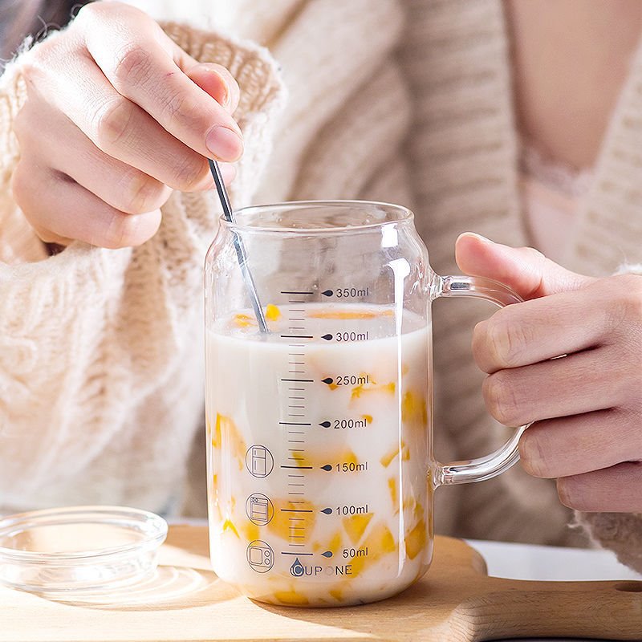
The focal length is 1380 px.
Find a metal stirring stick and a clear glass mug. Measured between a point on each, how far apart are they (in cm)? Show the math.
Metal stirring stick: at (239, 246), depth ≈ 42.9 cm
Clear glass mug: at (327, 403), depth ≈ 41.6 cm
Offset across the image ≈ 5.5 cm
Depth offset = 42.9 − 41.6 = 1.3 cm
Total distance = √(offset across the image² + depth offset²) = √(5.5² + 1.3²) = 5.7 cm
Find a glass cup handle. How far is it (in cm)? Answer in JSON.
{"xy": [511, 446], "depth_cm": 45.6}
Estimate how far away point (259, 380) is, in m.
0.420
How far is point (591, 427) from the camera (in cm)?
43.8
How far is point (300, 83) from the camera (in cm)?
60.8
